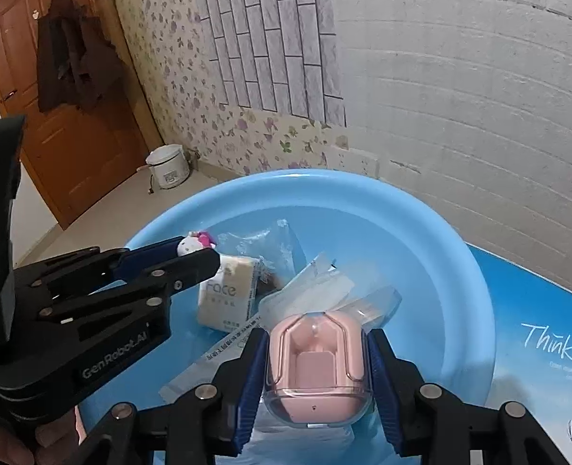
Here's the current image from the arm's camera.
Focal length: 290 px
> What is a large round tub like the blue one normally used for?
It is normally used for holding or storing things.
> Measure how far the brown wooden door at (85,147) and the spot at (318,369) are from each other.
About 223.9 cm
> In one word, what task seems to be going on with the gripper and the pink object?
Grasping
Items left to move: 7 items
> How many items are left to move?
7 items
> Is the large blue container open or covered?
The large blue container is open at the top.
